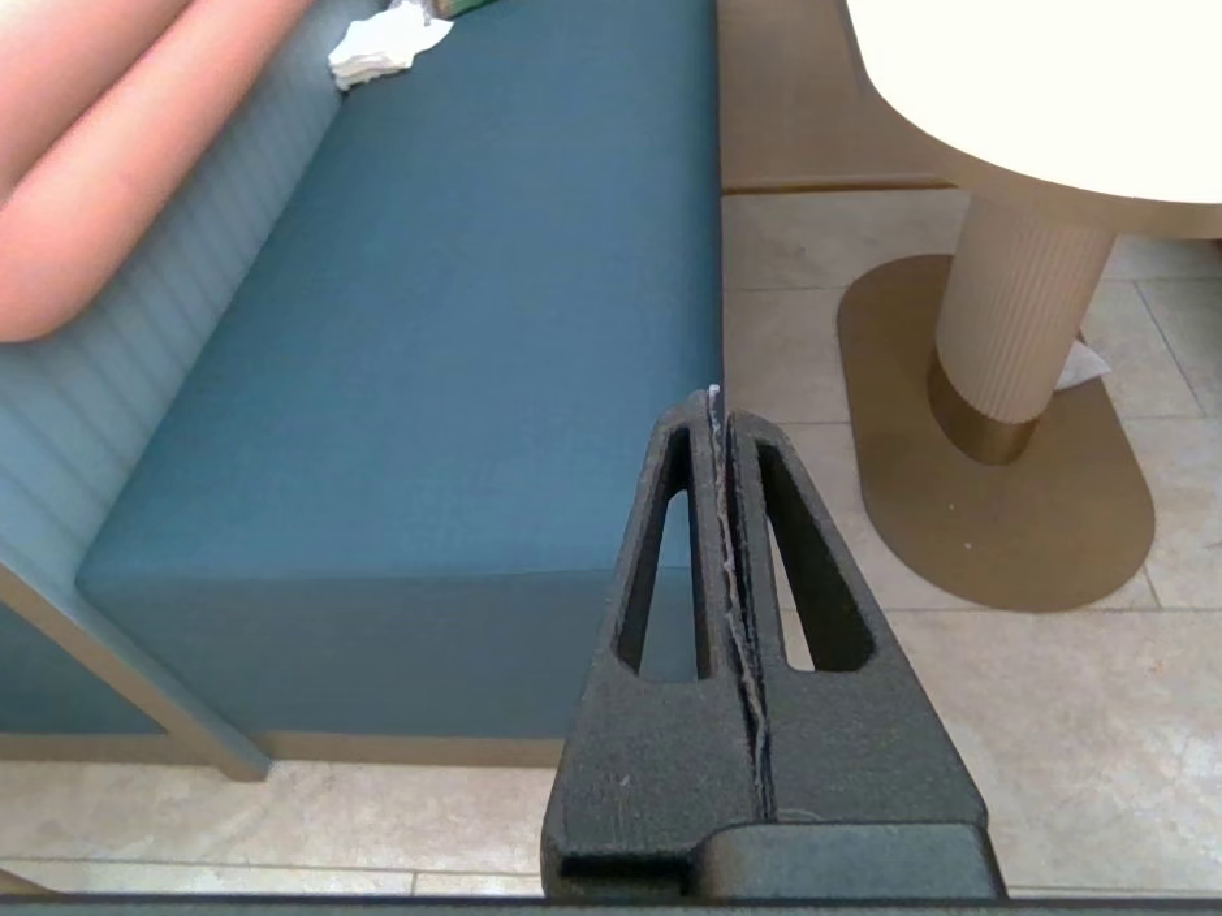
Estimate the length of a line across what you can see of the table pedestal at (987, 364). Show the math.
Real size ≈ 48.1 cm
Edges: (967, 219), (1022, 609)
Size in the image = √((1022 − 967)² + (609 − 219)²) = 394 px
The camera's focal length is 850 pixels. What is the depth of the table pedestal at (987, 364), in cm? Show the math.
Depth = focal length × real size / size in the image = 850 × 48.1 / 394 = 103.8 cm
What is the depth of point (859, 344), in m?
1.329
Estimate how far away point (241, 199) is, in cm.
88.3
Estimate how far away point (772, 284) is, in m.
1.433
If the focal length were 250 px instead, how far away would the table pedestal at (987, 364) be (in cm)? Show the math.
Depth = focal length × real size / size in the image = 250 × 48.1 / 394 = 30.5 cm
